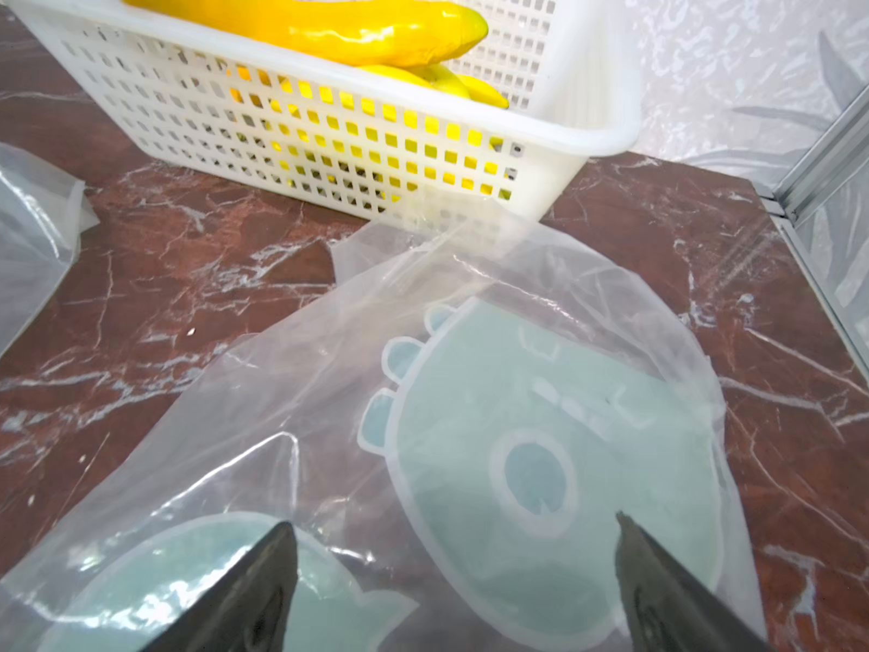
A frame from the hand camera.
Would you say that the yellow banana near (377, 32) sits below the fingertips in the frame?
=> No.
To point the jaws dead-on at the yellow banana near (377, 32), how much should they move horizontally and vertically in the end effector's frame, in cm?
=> The gripper should go 4.8 cm to the left and 13.8 cm up.
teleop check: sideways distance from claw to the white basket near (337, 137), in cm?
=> That's 6.6 cm to the left.
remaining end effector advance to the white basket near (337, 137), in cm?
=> 16.2 cm along the approach axis.
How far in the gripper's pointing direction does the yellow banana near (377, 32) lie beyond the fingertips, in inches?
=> Around 8.1 in forward.
